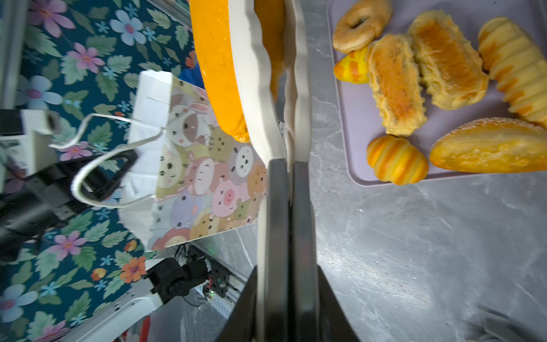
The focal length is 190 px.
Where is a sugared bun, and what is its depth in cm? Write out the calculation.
Position in the image: (493, 145)
Edges: (488, 118), (488, 172)
Span in the image = 172 − 118 = 54 px
Physical span ≈ 6.3 cm
Distance from the camera = focal length × physical span / span in the image = 190 × 6.3 / 54 = 22.2 cm
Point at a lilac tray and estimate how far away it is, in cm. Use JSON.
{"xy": [471, 13], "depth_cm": 28.7}
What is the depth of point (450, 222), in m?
0.29
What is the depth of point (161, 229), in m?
0.24
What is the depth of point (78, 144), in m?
0.56
